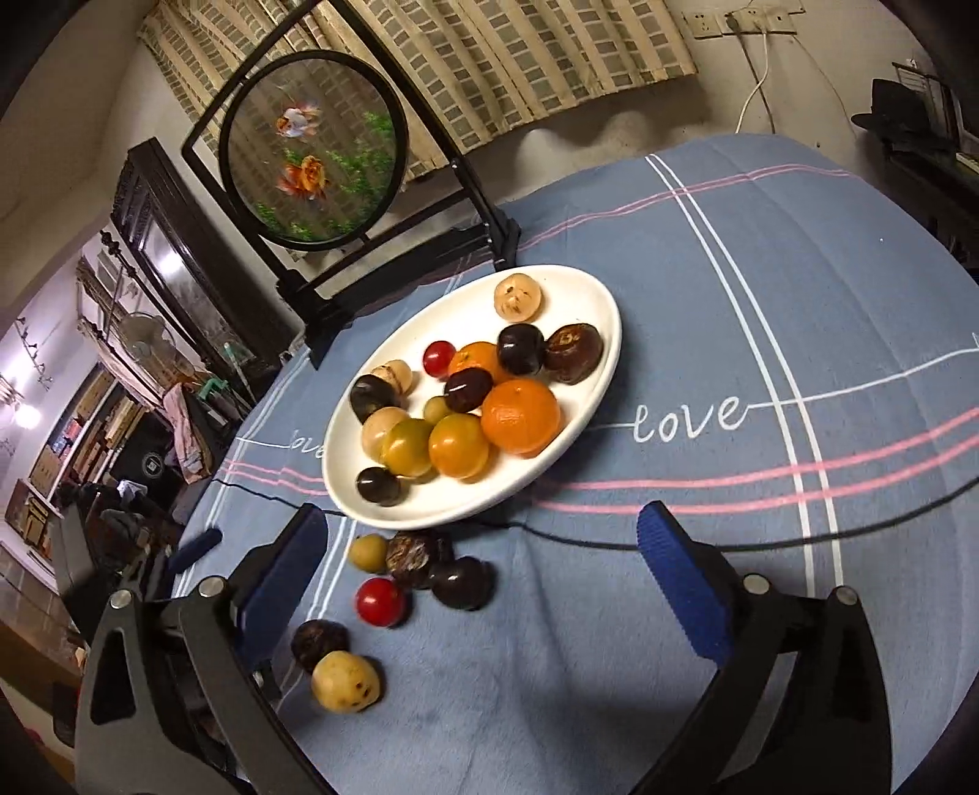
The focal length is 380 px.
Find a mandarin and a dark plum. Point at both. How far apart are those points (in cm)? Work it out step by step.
Mandarin: pixel (521, 417), depth ≈ 20.1 cm
Dark plum: pixel (469, 389), depth ≈ 22.3 cm
Difference across the image ≈ 3.3 cm
Depth difference = 22.3 − 20.1 = 2.2 cm
Distance = √(difference across the image² + depth difference²) = √(3.3² + 2.2²) = 4.0 cm
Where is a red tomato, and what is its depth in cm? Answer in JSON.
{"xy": [381, 601], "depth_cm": 18.5}
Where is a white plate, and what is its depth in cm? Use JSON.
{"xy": [612, 343], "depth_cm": 20.5}
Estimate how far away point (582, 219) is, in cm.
39.1
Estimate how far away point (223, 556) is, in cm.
33.6
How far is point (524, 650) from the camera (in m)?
0.144
